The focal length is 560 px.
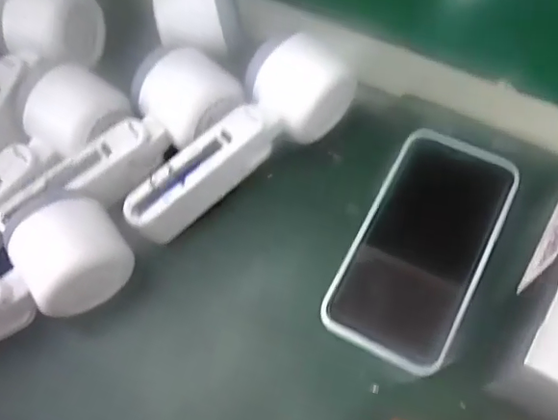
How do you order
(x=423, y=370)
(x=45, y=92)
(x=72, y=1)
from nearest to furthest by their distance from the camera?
(x=423, y=370) → (x=45, y=92) → (x=72, y=1)

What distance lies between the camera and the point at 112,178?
353 mm

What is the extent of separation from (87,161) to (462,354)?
249 millimetres

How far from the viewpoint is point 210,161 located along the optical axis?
1.111ft

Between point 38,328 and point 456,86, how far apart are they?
0.33 m

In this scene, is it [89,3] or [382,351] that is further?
[89,3]

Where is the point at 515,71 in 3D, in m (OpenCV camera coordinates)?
(0.281, -0.165, 0.666)

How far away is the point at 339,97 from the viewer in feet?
1.19

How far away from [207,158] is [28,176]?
0.11 meters

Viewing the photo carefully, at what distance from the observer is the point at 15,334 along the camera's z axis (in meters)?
0.34

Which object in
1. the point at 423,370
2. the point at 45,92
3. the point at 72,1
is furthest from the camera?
the point at 72,1

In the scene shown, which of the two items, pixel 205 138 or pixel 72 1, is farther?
pixel 72 1

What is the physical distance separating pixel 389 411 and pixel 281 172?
6.49 inches

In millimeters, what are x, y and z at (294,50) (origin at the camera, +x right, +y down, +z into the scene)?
(10, -99, 349)

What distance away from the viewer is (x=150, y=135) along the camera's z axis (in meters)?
0.35

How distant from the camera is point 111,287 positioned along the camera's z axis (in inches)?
13.33

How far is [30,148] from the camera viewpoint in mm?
352

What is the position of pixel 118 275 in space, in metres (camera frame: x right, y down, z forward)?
(-0.098, 0.040, 0.342)

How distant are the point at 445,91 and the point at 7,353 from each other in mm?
339

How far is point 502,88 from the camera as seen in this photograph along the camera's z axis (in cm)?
40.9

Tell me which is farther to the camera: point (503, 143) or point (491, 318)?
point (503, 143)

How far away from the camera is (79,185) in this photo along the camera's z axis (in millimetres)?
342

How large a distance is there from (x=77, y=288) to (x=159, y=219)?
2.38 inches
